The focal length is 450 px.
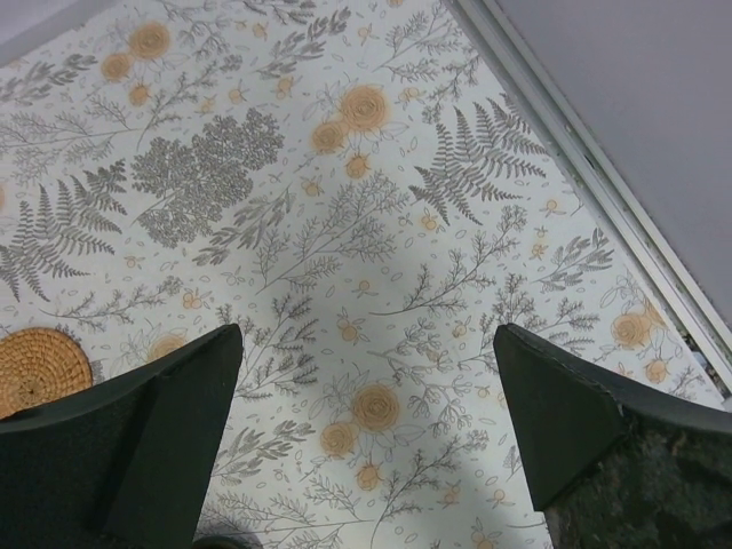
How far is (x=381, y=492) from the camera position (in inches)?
14.28

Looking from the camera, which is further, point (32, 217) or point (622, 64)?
point (32, 217)

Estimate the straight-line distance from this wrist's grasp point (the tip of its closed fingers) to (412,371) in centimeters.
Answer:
23.5

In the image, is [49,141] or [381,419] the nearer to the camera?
[381,419]

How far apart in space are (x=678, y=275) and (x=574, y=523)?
14.28 inches

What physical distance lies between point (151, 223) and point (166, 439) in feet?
1.16

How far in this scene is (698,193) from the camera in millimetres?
334

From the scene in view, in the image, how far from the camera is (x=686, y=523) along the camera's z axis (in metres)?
0.06

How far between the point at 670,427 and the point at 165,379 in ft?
0.31

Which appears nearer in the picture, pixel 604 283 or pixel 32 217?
pixel 604 283

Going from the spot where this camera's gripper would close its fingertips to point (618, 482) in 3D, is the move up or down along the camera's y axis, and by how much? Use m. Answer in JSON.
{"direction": "down", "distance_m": 0.017}

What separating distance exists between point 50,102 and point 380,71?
0.32 metres

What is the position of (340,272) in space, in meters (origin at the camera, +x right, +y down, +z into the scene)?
(-0.026, -0.006, 0.388)

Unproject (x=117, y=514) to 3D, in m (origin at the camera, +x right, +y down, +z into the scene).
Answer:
(-0.045, 0.041, 0.078)

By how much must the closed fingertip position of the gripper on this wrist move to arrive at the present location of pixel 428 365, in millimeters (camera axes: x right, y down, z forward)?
(49, 53, 225)

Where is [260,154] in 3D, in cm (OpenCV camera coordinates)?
(-10.0, -11.3, 40.6)

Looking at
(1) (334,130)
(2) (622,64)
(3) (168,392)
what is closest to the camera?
(3) (168,392)

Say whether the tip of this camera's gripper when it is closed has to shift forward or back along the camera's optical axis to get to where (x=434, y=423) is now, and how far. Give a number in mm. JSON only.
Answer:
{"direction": "forward", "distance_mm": 219}

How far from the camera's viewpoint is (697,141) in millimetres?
311

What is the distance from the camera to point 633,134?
1.184 feet

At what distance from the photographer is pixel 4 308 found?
39.8 cm

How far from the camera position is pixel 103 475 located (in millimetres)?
75

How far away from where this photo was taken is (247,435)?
37.3cm

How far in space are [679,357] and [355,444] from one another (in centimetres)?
27.8

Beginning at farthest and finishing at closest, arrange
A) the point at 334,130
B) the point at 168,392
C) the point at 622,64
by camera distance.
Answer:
the point at 334,130
the point at 622,64
the point at 168,392

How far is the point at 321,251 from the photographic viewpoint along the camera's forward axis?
0.39 m

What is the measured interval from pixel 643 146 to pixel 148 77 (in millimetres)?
445
